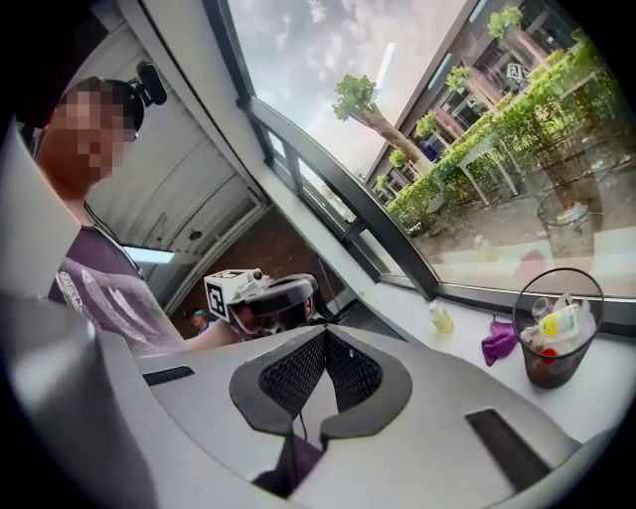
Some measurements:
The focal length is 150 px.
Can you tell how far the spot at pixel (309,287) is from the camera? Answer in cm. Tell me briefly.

The spot at pixel (309,287) appears at a camera distance of 18.5 cm.

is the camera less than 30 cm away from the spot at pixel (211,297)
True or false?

true

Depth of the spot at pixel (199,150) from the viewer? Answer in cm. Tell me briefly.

Measured from the camera, the spot at pixel (199,150) is 116.2 cm away.

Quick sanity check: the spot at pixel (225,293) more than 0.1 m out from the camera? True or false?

true

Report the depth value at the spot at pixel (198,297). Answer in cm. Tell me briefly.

The distance between the lens and the spot at pixel (198,297) is 243.4 cm.

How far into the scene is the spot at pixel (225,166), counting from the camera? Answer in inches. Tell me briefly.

The spot at pixel (225,166) is at a depth of 63.0 in.

